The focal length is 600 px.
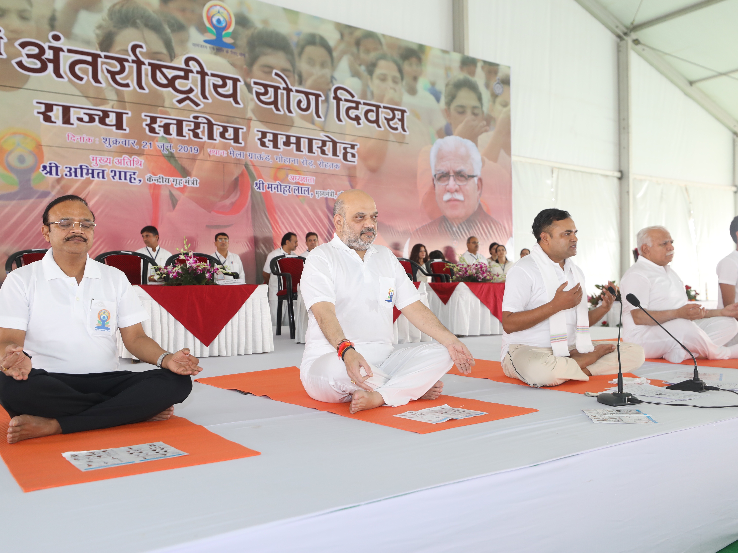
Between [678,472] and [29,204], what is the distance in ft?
21.0

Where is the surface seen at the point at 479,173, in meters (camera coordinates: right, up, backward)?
(1.77, 1.65, -9.60)

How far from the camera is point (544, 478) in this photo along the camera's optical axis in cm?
160

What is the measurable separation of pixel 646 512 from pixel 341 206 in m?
1.60

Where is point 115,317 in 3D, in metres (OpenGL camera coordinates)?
(-0.95, -0.15, -2.24)

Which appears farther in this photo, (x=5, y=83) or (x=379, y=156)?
(x=379, y=156)

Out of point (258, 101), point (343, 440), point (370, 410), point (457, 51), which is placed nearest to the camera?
point (343, 440)

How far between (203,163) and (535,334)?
529 centimetres

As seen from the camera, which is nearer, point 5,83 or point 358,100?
point 5,83

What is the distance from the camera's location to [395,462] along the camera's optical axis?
5.45 ft

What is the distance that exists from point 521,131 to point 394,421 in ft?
30.4

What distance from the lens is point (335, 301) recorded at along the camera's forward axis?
2.59 m

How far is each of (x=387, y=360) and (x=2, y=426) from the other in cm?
150

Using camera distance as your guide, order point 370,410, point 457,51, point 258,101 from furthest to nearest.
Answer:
point 457,51 > point 258,101 > point 370,410

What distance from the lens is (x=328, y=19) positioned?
833cm

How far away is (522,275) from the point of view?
3.10 meters

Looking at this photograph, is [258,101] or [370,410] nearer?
[370,410]

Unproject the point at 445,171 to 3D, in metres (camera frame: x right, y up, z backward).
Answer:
(1.18, 1.62, -9.25)

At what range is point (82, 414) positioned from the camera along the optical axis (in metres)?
2.06

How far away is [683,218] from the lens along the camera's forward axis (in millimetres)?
13216

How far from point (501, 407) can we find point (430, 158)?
7108 mm

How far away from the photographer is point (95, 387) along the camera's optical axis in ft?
7.06

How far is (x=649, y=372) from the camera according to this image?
3458 mm
